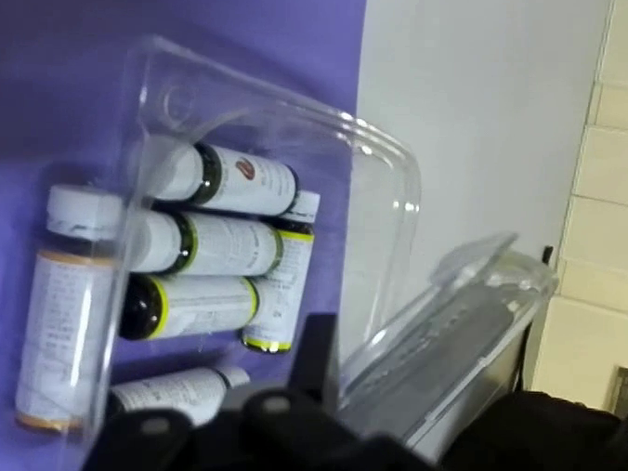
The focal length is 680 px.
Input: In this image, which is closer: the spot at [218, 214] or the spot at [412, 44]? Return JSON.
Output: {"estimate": "spot at [218, 214]"}
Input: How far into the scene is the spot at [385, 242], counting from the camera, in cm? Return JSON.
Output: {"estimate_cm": 45.5}
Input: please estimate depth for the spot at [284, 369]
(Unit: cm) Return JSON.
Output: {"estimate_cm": 37.3}
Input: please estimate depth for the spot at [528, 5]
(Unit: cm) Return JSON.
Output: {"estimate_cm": 60.4}
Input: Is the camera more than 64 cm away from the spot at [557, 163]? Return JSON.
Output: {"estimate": true}
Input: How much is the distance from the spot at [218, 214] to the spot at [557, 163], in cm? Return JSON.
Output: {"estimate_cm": 69.5}
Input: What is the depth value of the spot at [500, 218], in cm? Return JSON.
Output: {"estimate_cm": 69.2}
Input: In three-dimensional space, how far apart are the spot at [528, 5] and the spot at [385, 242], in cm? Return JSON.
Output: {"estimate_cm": 29.6}
